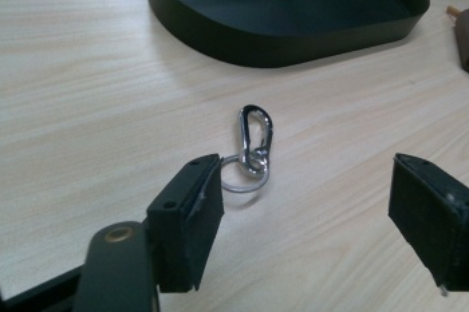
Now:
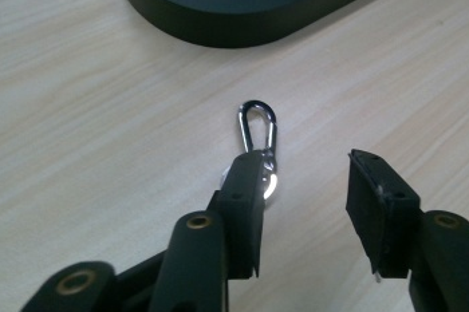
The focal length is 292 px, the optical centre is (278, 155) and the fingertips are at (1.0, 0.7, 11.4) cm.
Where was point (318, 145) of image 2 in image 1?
[308, 155]
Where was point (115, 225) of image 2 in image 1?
[99, 193]
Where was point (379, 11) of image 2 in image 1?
[365, 64]
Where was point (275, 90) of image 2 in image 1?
[273, 104]
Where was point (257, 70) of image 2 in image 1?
[259, 86]
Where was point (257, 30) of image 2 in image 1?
[265, 52]
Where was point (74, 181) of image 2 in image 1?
[65, 144]
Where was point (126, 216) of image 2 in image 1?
[112, 186]
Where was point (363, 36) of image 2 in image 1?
[351, 79]
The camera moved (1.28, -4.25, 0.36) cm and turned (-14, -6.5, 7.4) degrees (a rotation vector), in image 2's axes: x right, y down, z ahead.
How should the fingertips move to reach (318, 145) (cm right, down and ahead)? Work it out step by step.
Match in image 1: (308, 155)
Lens distortion: small
With the camera's turn undone = (308, 155) rotated by (14, 6.5, -7.4) degrees = (339, 75)
Parallax in y = 75 - 145 = -70 px
Pixels from centre = 75 - 155 = -80 px
Depth = (focal length * move down - pixels from centre * move ahead) / parallax = (292 * (-4.25) - (-80) * 0.36) / (-70) = (-1241 - (-28.8)) / (-70) = -1212.2 / (-70) = 17.3 cm
Right of the camera = (x - centre x) * depth / focal length = (318 - 278) * 17.3 / 292 = 2.4 cm
Down from the camera = (y - centre y) * depth / focal length = (145 - 155) * 17.3 / 292 = -0.6 cm
Offset = (right, down, depth) - fingertips = (2.4, -0.6, 17.3) - (1.0, 0.7, 11.4) = (1.4, -1.3, 5.9) cm
Is that point where the fingertips would close? no
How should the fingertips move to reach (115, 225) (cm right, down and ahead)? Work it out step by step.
Match in image 1: (99, 193)
Lens distortion: small
With the camera's turn undone = (99, 193) rotated by (14, 6.5, -7.4) degrees = (145, 141)
Parallax in y = 141 - 225 = -84 px
Pixels from centre = 141 - 155 = -14 px
Depth = (focal length * move down - pixels from centre * move ahead) / parallax = (292 * (-4.25) - (-14) * 0.36) / (-84) = (-1241 - (-5.04)) / (-84) = -1235.96 / (-84) = 14.7 cm
Right of the camera = (x - centre x) * depth / focal length = (115 - 278) * 14.7 / 292 = -8.2 cm
Down from the camera = (y - centre y) * depth / focal length = (225 - 155) * 14.7 / 292 = 3.5 cm
Offset = (right, down, depth) - fingertips = (-8.2, 3.5, 14.7) - (1.0, 0.7, 11.4) = (-9.2, 2.8, 3.3) cm
Is that point where the fingertips would close? no
